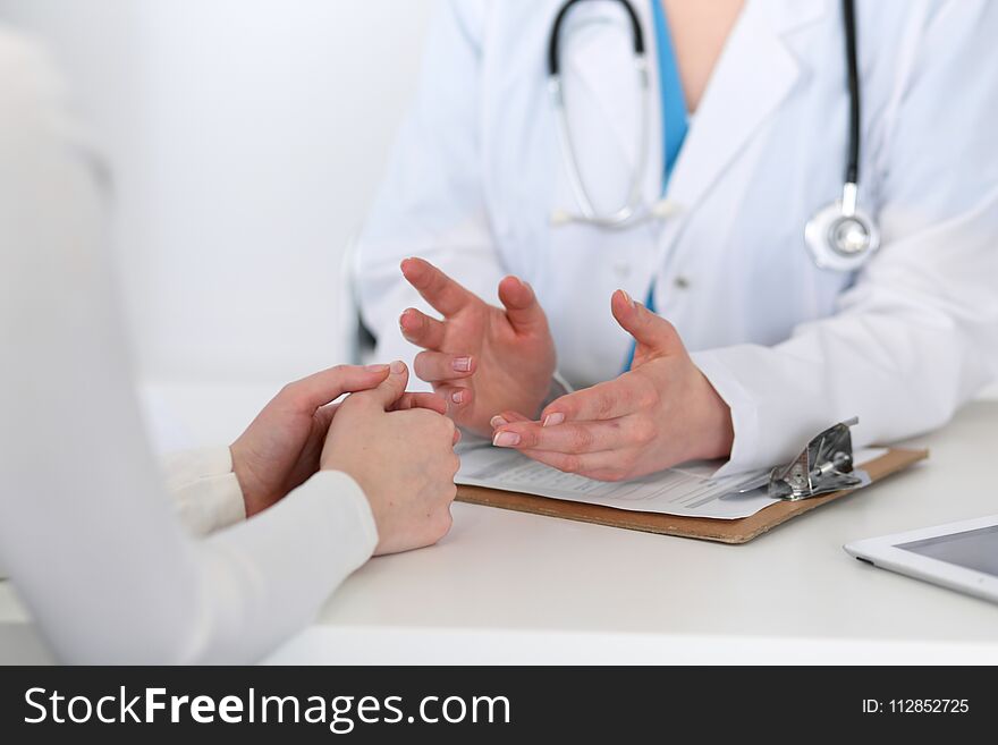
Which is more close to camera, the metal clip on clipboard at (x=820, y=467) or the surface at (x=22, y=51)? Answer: The surface at (x=22, y=51)
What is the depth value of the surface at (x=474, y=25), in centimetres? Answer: 133.3 centimetres
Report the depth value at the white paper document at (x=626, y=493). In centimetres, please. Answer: 96.3 centimetres
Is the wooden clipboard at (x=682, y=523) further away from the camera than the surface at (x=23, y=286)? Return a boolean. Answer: True
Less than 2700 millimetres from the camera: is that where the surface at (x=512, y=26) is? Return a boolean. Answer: True
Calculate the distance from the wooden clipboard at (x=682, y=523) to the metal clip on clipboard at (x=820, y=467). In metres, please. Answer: 0.111 metres
